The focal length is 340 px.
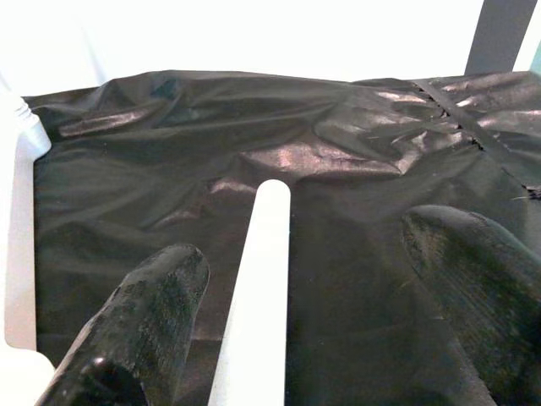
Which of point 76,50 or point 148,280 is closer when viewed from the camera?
point 148,280

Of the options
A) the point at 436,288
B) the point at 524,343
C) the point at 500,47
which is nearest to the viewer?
the point at 524,343

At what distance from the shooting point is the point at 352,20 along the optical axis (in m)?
0.476

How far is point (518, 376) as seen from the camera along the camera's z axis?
0.061 metres

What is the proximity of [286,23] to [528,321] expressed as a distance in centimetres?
50.3

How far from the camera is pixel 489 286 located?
6.7cm

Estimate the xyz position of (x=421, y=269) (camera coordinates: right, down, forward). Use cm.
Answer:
(4.1, 1.9, 9.2)

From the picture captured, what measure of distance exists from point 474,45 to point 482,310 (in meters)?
0.534

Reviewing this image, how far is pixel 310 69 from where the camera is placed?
0.514 meters

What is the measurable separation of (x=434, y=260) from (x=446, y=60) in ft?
1.669

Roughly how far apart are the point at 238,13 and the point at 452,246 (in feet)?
1.624

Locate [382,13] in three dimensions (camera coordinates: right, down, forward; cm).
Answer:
(15.3, -25.5, 46.7)

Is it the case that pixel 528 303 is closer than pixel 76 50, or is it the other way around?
pixel 528 303

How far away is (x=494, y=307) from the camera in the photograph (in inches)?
2.61

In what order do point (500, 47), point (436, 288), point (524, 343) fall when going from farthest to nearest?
point (500, 47)
point (436, 288)
point (524, 343)

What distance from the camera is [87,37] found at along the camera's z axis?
20.25 inches

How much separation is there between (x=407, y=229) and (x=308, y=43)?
46.3cm

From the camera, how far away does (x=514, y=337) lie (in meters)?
0.062

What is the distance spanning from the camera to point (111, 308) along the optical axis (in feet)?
0.211

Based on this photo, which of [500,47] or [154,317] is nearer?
[154,317]

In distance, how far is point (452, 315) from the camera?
0.078 meters

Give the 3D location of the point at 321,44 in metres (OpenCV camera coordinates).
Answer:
(0.073, -0.224, 0.495)
